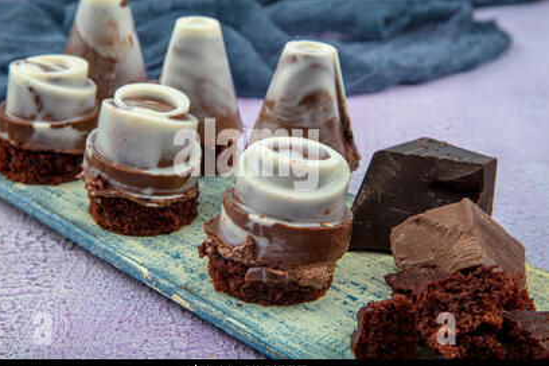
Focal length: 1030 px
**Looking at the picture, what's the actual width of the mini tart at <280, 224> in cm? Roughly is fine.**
roughly 4cm

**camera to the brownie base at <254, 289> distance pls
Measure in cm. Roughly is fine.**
roughly 31cm

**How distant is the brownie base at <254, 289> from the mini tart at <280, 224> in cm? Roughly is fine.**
roughly 2cm

